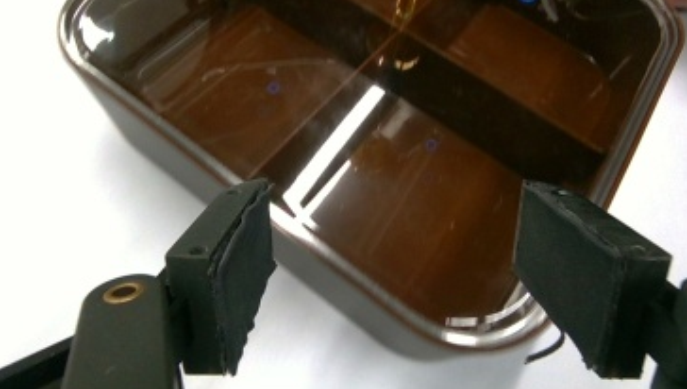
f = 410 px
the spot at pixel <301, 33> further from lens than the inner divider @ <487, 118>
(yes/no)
Yes.
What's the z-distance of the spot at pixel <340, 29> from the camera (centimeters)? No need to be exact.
It's about 24 centimeters away.
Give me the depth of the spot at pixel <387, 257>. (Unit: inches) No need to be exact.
The depth is 8 inches.
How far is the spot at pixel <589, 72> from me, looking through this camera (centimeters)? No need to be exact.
I'd estimate 27 centimeters.
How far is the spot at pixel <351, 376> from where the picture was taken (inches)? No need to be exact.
7 inches from the camera.
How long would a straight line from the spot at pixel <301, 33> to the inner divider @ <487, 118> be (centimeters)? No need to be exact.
I get 13 centimeters.
